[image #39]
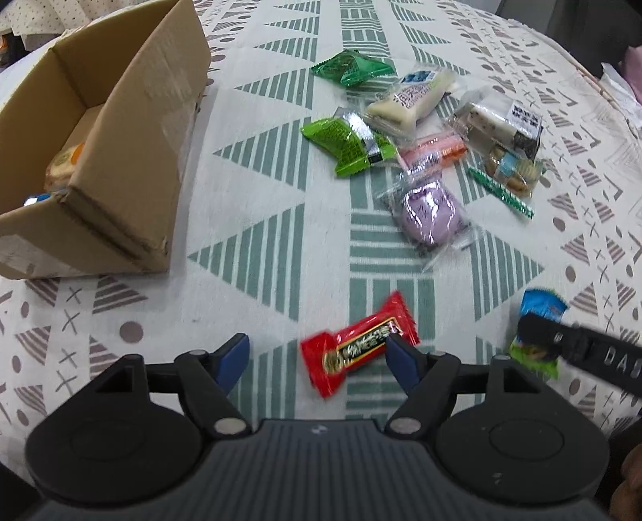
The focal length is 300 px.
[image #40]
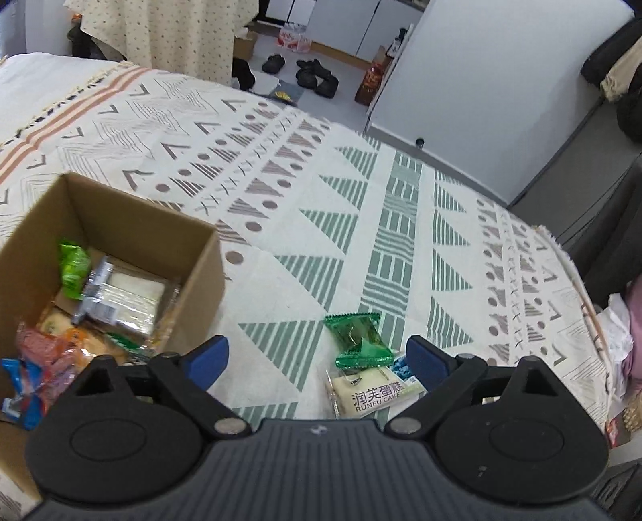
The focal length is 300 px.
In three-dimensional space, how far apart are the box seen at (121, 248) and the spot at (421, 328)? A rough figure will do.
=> approximately 308 millimetres
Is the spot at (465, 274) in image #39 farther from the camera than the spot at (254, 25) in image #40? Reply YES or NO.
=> NO
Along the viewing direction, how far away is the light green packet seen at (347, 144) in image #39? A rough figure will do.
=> approximately 178 millimetres
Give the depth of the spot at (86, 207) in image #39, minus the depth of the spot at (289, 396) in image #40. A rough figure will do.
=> -143 millimetres
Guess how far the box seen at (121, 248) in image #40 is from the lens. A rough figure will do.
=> approximately 216 millimetres
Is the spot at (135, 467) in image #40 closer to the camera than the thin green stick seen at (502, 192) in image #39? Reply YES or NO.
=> YES
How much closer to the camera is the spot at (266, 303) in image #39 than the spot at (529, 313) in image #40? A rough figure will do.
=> 210 millimetres
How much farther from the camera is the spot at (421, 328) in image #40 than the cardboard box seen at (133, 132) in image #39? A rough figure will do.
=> 199 millimetres
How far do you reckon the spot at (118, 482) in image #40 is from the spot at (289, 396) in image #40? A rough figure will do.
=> approximately 204 millimetres
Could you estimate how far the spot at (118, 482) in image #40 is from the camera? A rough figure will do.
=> approximately 35 millimetres
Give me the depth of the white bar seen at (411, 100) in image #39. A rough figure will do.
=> approximately 184 millimetres
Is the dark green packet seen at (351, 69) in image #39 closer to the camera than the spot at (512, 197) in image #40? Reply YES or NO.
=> YES
